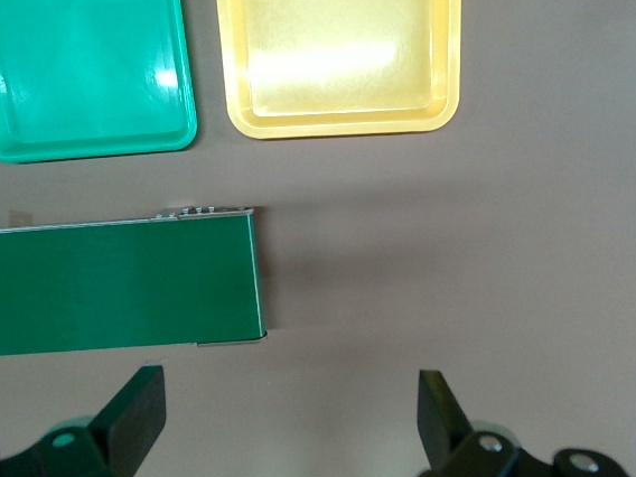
> Would you say the end effector should go up or down, in its camera view, to point directly at the yellow tray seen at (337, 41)?
Options: down | up
up
> Should you shift left or right to be lined up with the yellow tray?
Options: left | right
right
> Can you tell me the distance from the gripper's fingers to the long dark-green conveyor belt?
Options: 40.7 cm | 79.6 cm
40.7 cm
> After going 60 cm forward, am I still short of the yellow tray?
Options: Yes | No
No
